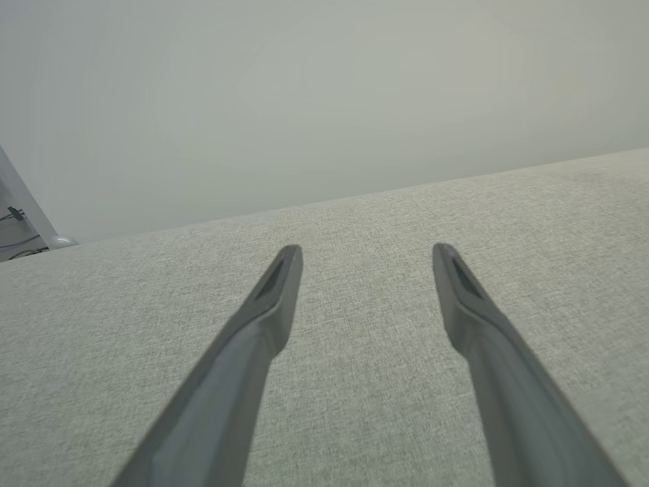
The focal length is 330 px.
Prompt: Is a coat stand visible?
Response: no

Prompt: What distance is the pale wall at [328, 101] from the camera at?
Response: about 47.3 centimeters

